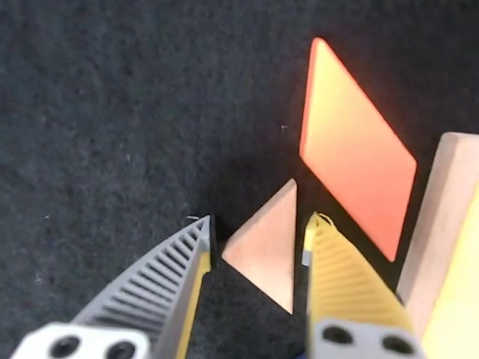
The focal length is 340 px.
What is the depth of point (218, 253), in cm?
12.0
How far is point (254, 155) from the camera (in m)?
0.110
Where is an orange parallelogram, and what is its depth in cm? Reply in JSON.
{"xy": [355, 161], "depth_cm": 10.3}
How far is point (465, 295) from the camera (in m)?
0.118
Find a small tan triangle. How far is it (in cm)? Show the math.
Location: (264, 247)
Endpoints: (226, 243), (294, 246)
Size in the image = sqrt((294 - 226)^2 + (246 - 243)^2) = 68 px
Physical size: about 2.3 cm
Distance = focal length * physical size / size in the image = 340 * 2.3 / 68 = 11.5 cm
